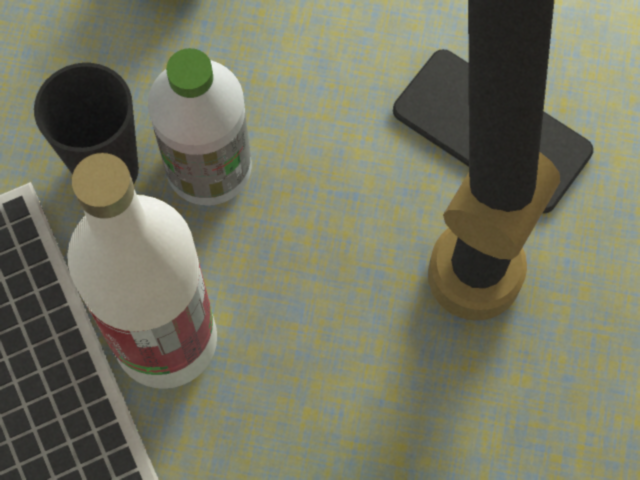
What's the range from the camera to pixel [288, 246]? -> 98.3 cm.
How distant is the cup at pixel [87, 115] from the bottle at pixel [201, 128]? -> 12.7 cm.
What is the distance between the camera and the bottle at pixel [201, 128]? -> 88.2 cm.
Camera-to-cup at pixel [87, 115] range? -> 96.7 cm.
